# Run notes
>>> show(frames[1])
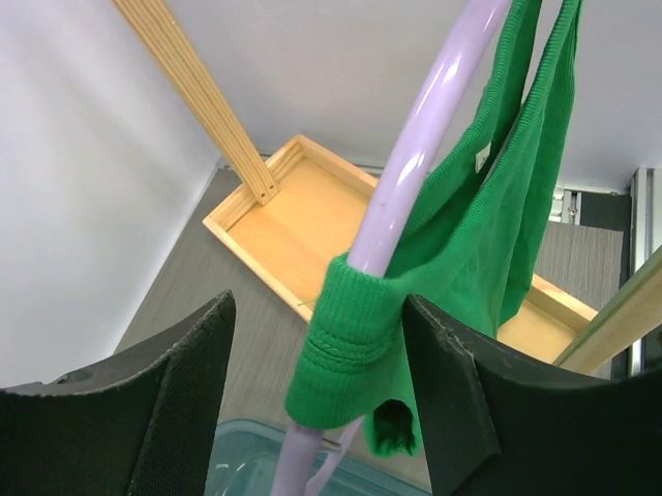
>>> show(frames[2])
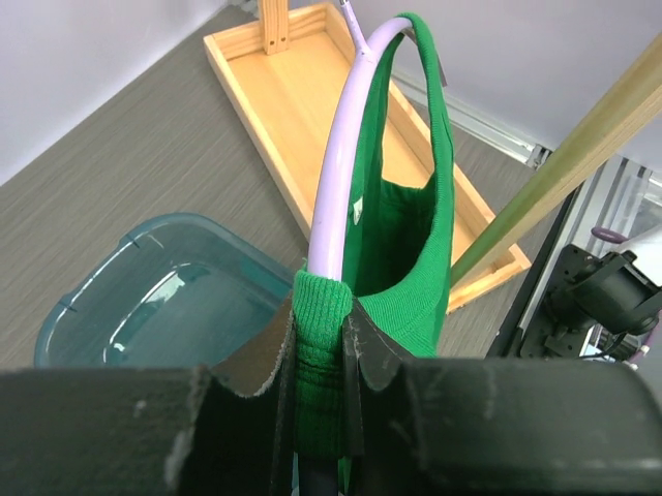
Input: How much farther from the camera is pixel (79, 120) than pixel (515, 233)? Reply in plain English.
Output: Pixel (79, 120) sits 30.1 cm further back.
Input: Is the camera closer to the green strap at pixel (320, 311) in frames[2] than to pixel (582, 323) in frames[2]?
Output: yes
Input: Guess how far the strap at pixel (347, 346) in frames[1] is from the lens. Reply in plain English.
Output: It's roughly 11.6 cm from the lens.
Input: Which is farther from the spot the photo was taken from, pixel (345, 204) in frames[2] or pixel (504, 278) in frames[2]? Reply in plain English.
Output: Pixel (504, 278) in frames[2] is further away.
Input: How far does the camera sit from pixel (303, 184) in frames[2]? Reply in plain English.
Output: 61.2 cm, roughly.
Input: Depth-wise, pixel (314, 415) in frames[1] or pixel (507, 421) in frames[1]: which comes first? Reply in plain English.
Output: Pixel (507, 421) in frames[1] is nearer.
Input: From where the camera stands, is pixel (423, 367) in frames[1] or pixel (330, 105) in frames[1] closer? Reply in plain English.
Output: pixel (423, 367) in frames[1]
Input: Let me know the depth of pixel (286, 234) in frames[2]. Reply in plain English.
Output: Around 58.1 cm.
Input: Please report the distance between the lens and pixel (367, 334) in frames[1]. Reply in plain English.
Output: 11.7 cm or so.
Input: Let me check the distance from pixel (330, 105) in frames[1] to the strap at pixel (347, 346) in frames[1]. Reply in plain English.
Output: It comes to 63.5 cm.
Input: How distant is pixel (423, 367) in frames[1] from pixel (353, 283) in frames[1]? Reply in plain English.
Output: That's roughly 3.7 cm.
